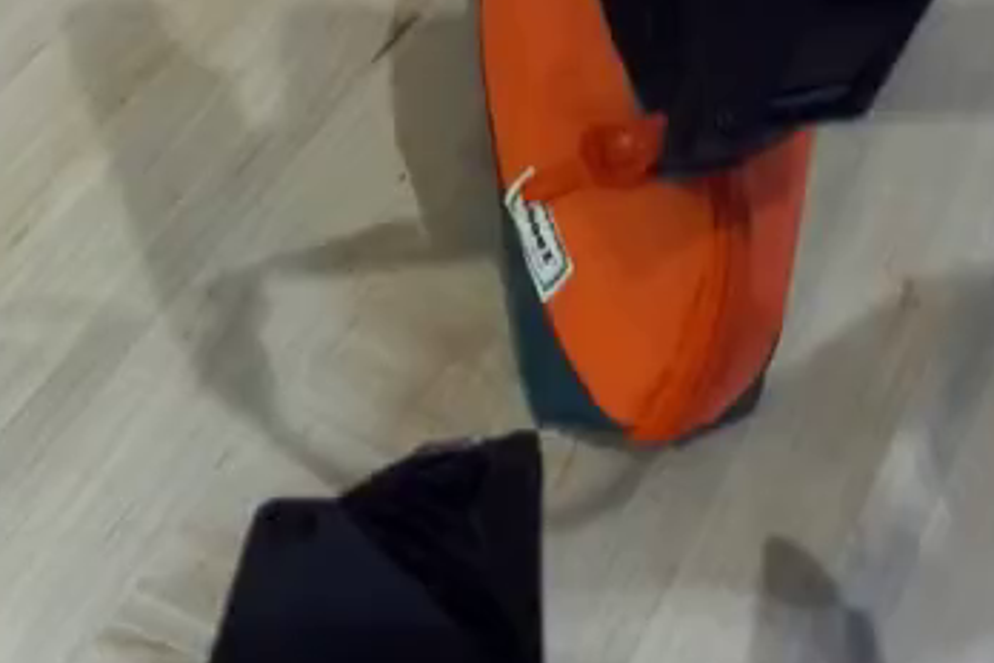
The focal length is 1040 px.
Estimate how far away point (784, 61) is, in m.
0.197
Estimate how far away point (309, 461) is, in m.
0.322
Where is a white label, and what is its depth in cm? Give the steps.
Location: (544, 252)
Edge pixels: (514, 182), (559, 290)
Size in pixels = √((559 − 514)² + (290 − 182)²) = 117 px
Physical size ≈ 3.7 cm
Depth = focal length × physical size ÷ size in pixels = 1040 × 3.7 ÷ 117 = 32.9 cm
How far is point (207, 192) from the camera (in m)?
0.347
